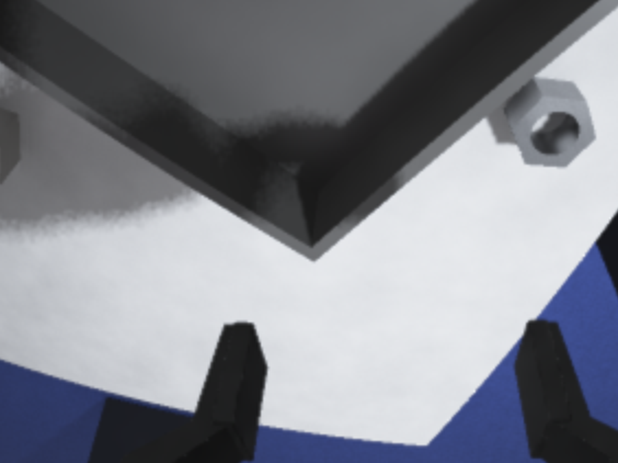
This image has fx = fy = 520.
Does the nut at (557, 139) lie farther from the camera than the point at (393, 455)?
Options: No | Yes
No
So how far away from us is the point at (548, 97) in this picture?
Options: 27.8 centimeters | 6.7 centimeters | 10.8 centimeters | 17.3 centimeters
17.3 centimeters
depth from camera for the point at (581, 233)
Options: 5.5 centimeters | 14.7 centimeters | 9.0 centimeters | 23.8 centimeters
23.8 centimeters
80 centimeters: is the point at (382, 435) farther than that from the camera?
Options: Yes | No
No
